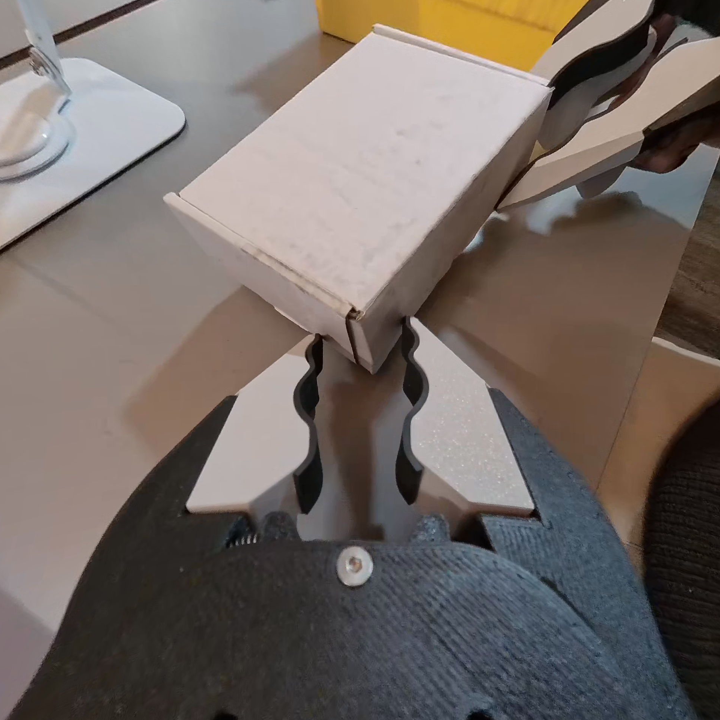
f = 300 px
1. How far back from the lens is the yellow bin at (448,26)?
Roughly 26.1 cm
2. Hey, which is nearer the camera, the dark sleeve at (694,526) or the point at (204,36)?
The dark sleeve at (694,526)
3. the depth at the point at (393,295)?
Roughly 12.4 cm
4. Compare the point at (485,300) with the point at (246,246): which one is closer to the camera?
The point at (246,246)
